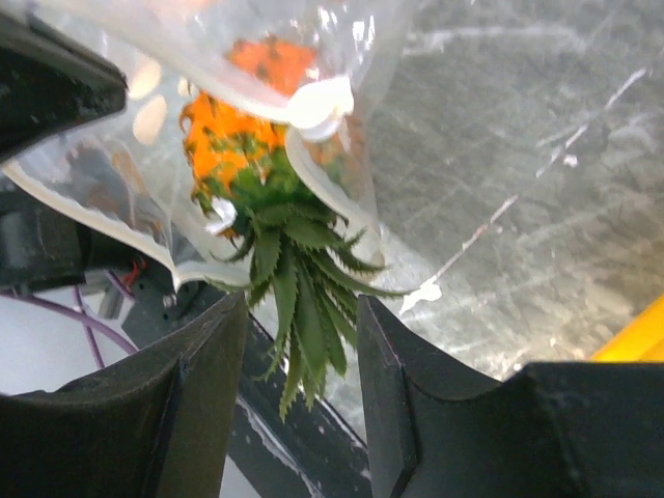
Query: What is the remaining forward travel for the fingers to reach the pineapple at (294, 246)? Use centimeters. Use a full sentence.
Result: The approach-axis offset between the TCP and the pineapple at (294, 246) is 5.6 centimeters.
